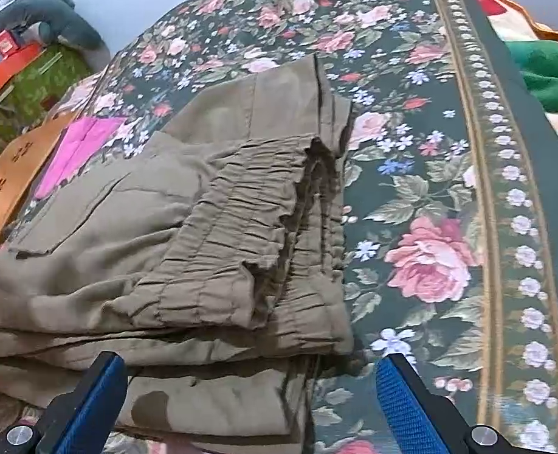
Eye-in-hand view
sensor-to-pixel 301,86 distance (mm) = 329
depth of pixel 314,128 (mm) = 291
greater camera distance (pixel 324,49, pixel 364,109) = pixel 324,49
